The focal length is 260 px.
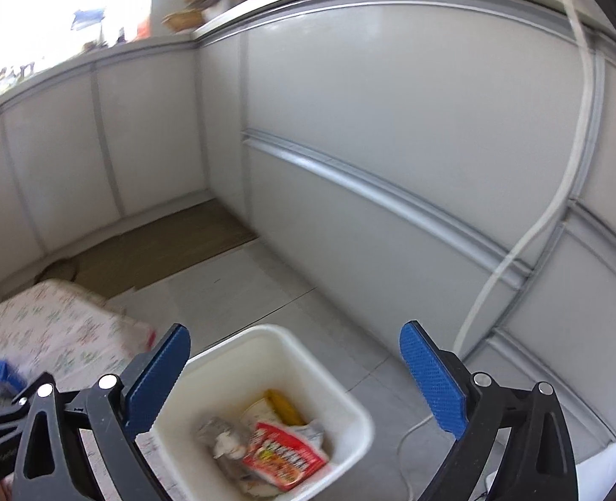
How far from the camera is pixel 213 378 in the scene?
31.5cm

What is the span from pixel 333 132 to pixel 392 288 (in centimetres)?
30.0

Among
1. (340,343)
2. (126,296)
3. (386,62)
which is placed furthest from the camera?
(126,296)

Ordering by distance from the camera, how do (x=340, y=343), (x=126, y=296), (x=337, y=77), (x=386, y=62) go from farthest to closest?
(x=126, y=296), (x=340, y=343), (x=337, y=77), (x=386, y=62)

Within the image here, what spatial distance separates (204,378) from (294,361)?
12.8 cm

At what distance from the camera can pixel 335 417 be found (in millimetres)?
309

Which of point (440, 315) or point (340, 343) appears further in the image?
point (340, 343)

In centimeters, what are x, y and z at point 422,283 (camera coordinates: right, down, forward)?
(19.0, 5.4, 40.3)

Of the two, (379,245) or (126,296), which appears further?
(126,296)

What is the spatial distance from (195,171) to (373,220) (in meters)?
0.85

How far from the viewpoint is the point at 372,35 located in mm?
283

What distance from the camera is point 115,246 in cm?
85.0

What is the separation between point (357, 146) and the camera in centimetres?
40.7

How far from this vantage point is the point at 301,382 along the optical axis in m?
0.35

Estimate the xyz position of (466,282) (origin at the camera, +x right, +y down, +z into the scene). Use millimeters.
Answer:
(233, 46, 334)

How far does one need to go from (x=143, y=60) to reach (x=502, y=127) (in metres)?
1.03

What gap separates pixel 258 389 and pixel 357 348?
0.936 ft

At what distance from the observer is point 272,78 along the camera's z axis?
0.49 metres

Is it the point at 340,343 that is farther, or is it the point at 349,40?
the point at 340,343

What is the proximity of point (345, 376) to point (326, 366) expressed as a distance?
0.165 ft

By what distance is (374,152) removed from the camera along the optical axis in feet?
1.27

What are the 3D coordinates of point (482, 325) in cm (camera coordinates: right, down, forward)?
(26.9, 11.2, 32.6)

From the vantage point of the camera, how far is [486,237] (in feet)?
0.96
